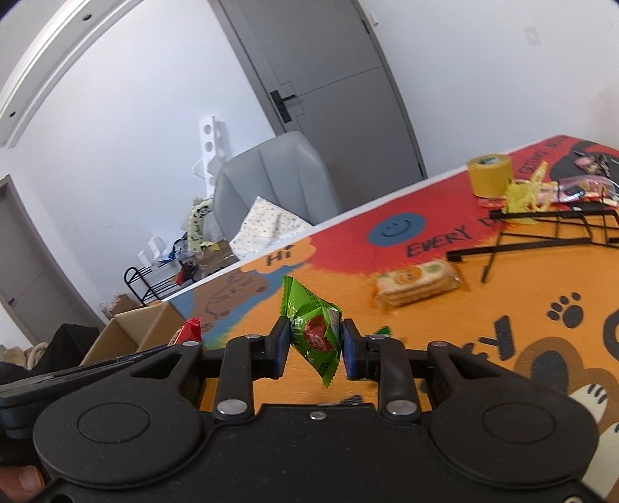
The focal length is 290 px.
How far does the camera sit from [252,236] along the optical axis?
1.052m

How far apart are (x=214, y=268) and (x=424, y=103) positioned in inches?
65.50

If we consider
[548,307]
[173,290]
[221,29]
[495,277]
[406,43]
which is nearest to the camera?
[548,307]

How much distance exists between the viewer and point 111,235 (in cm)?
201.4

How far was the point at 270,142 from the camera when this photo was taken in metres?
1.068

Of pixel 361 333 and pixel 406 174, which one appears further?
pixel 406 174

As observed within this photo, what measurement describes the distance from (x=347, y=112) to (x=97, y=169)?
6.458 feet

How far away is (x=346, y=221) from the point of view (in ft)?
1.781

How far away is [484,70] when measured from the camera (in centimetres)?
72.9

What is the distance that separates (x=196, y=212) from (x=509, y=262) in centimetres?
164.1

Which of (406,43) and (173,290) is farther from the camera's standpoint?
(173,290)

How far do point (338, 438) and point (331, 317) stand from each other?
0.086 meters

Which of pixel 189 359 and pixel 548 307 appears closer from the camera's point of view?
pixel 189 359

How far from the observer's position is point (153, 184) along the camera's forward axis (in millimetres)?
1859

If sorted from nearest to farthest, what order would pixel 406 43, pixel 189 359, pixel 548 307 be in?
pixel 189 359, pixel 548 307, pixel 406 43

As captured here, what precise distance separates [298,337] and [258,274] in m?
0.399

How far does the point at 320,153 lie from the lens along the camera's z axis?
73.79 inches

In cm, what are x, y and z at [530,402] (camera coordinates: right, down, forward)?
(5.1, 3.5, 4.8)

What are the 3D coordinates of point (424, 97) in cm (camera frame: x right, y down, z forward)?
(58.9, -87.1, 135.1)

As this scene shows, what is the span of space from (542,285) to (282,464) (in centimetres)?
30.5

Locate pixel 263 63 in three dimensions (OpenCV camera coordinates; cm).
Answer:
(-34.9, -123.0, 154.4)

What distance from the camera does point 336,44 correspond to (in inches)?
59.44

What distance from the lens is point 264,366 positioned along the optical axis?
0.320 ft
